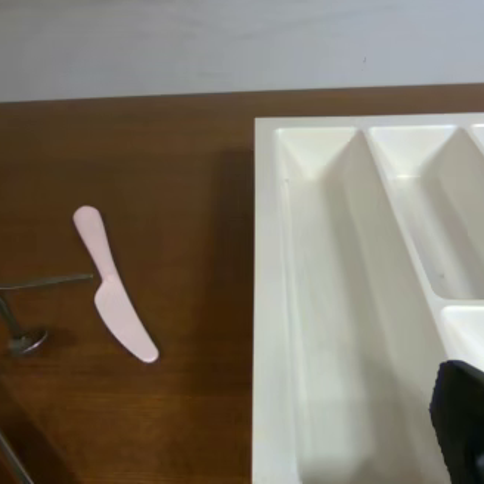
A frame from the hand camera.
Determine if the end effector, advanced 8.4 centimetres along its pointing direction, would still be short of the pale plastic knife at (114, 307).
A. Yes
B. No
A
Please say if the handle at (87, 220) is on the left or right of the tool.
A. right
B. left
B
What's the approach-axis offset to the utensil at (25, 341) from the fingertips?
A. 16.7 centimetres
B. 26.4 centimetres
A
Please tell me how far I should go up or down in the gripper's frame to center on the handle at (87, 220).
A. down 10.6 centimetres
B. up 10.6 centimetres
A
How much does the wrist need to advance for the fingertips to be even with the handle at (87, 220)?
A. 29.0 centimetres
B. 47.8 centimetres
A
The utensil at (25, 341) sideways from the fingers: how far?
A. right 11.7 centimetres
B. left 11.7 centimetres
B
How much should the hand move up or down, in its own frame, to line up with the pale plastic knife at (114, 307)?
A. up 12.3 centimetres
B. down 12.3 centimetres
B
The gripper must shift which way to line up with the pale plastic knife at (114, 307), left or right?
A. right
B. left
B
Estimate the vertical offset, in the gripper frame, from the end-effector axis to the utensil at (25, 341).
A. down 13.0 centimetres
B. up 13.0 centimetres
A
